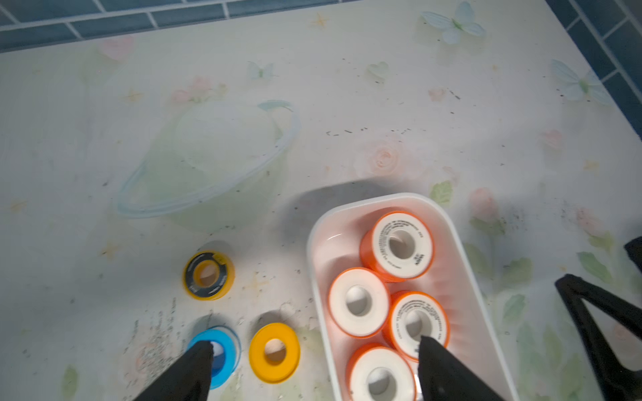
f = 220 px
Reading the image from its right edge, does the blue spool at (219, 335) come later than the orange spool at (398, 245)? Yes
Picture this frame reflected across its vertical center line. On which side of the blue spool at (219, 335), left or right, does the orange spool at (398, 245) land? Left
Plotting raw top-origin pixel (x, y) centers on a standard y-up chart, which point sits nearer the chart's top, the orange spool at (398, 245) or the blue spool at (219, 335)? The blue spool
